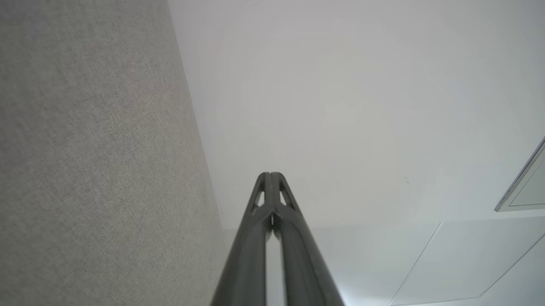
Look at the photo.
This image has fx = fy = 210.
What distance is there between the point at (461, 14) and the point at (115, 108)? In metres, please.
approx. 0.671 metres
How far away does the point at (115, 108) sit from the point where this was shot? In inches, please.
approx. 7.6 inches
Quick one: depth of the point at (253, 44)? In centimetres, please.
approx. 48.0 centimetres
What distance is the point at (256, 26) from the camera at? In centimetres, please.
approx. 46.4 centimetres
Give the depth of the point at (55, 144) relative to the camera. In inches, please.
approx. 5.4 inches
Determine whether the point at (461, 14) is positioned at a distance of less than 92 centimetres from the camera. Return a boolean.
true
